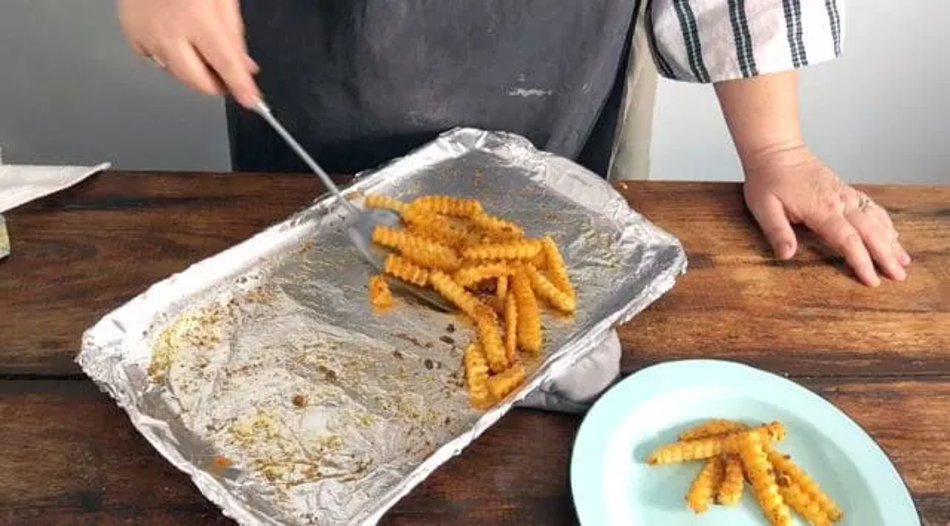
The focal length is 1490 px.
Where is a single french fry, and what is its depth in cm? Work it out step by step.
Location: (417, 248)
Endpoints: (373, 231), (459, 265)
Size in the image = sqrt((459 - 373)^2 + (265 - 231)^2) = 92 px
Actual size: about 7.4 cm
Depth = focal length * actual size / size in the image = 1490 * 7.4 / 92 = 119.8 cm
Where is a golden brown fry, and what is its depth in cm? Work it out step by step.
Location: (713, 445)
Endpoints: (647, 459), (784, 430)
Size in the image = sqrt((784 - 647)^2 + (459 - 430)^2) = 140 px
Actual size: about 9.9 cm
Depth = focal length * actual size / size in the image = 1490 * 9.9 / 140 = 105.4 cm
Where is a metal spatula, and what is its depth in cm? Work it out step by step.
Location: (356, 216)
Endpoints: (259, 101), (444, 311)
Size in the image = sqrt((444 - 259)^2 + (311 - 101)^2) = 280 px
Actual size: about 23.4 cm
Depth = focal length * actual size / size in the image = 1490 * 23.4 / 280 = 124.5 cm
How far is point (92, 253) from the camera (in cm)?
124.3
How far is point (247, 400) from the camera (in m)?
1.09
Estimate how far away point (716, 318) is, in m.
1.21
